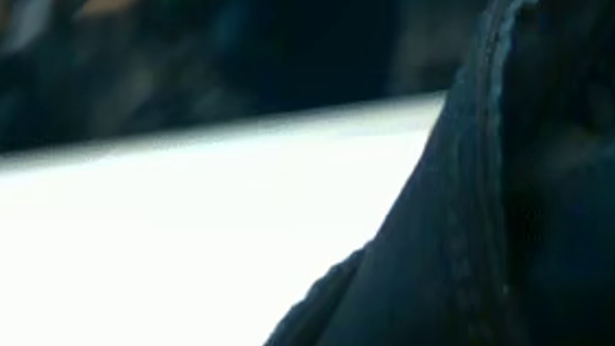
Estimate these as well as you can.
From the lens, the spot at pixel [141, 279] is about 18.6 in away.
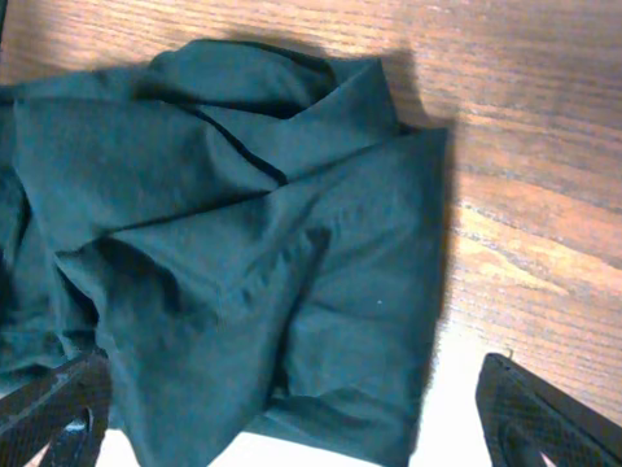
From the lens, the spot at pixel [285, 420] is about 10.1 in away.
